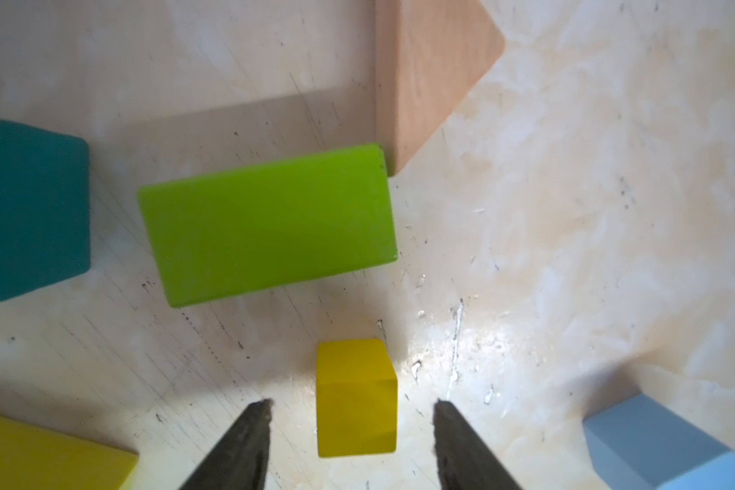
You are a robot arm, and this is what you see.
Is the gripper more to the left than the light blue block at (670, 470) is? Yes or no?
yes
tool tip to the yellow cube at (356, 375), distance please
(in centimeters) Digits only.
1.5
